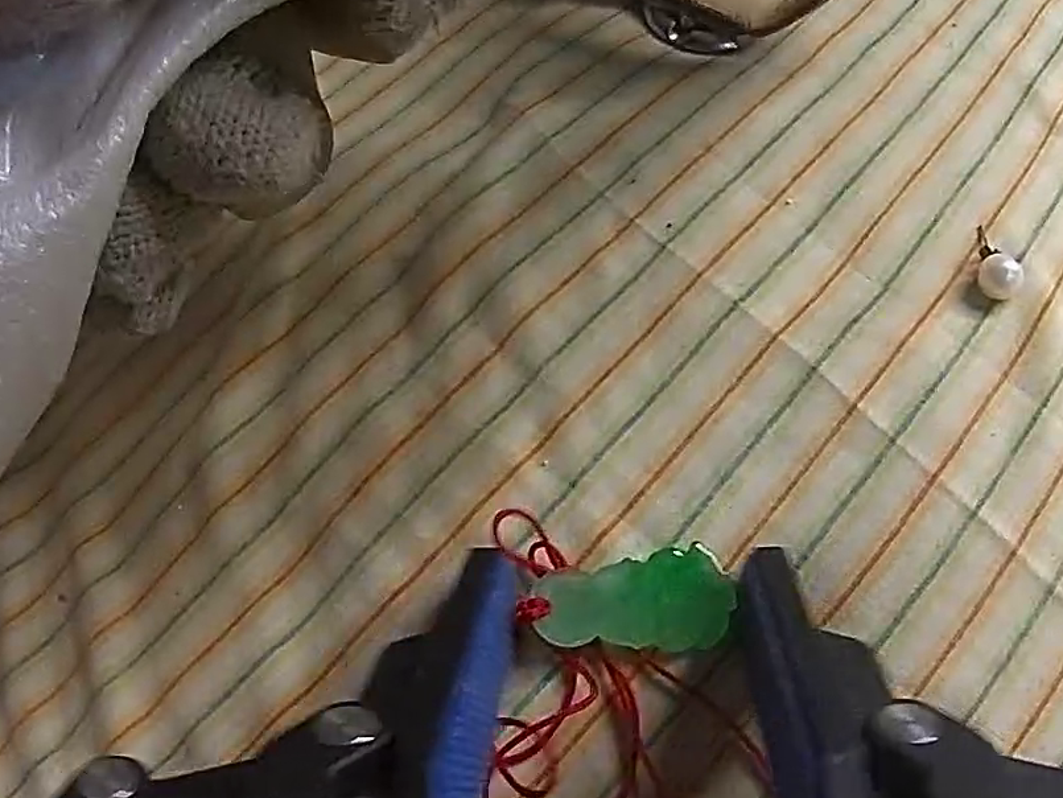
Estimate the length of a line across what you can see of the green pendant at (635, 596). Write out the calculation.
Real size ≈ 1.4 cm
Opposite edges: (635, 559), (635, 649)
Size in pixels = 649 - 559 = 90 px
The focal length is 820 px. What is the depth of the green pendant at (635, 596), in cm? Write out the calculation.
Distance from the camera = focal length * real size / size in pixels = 820 * 1.4 / 90 = 12.8 cm
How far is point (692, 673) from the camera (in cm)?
11.6
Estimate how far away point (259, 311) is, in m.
0.15
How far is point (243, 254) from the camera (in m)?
0.16
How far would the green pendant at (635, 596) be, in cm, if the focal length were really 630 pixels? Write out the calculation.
Distance from the camera = focal length * real size / size in pixels = 630 * 1.4 / 90 = 9.8 cm
